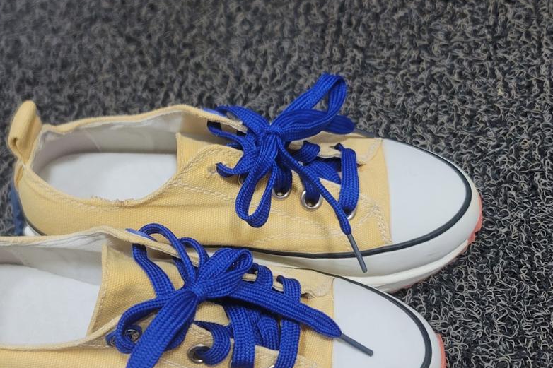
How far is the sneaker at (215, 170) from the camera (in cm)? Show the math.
Edges: (9, 125), (481, 202)
Actual size parallel to the image plane ≈ 25.2 cm
Size in the image = √((481 - 9)² + (202 - 125)²) = 478 px
Focal length ≈ 650 px
Depth = focal length · actual size / size in the image = 650 · 25.2 / 478 = 34.3 cm
